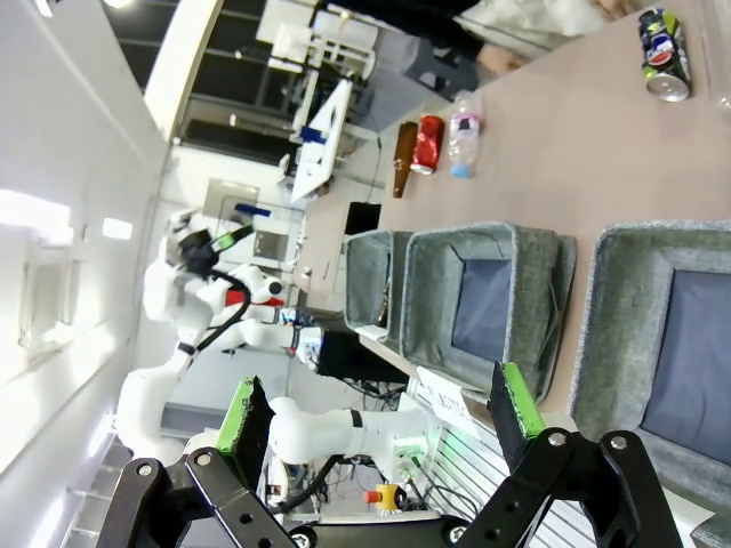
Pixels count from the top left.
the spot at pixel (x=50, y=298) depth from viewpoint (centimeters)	246
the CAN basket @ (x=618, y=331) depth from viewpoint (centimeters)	31
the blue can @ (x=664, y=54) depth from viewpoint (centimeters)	25
